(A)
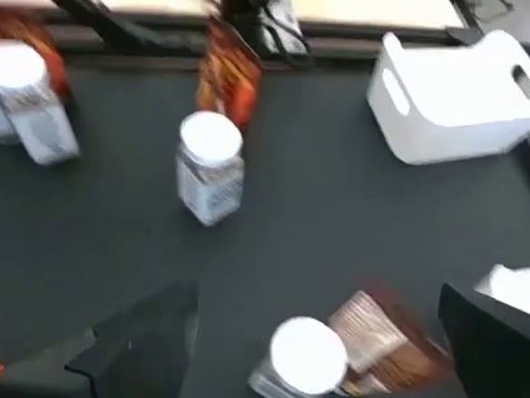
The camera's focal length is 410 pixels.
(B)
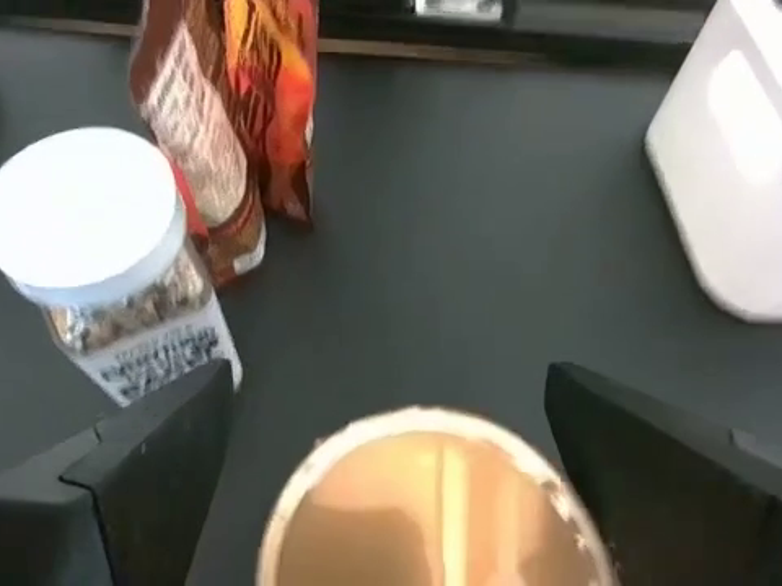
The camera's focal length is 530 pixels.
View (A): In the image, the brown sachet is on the right.
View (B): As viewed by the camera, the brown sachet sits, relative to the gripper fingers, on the left.
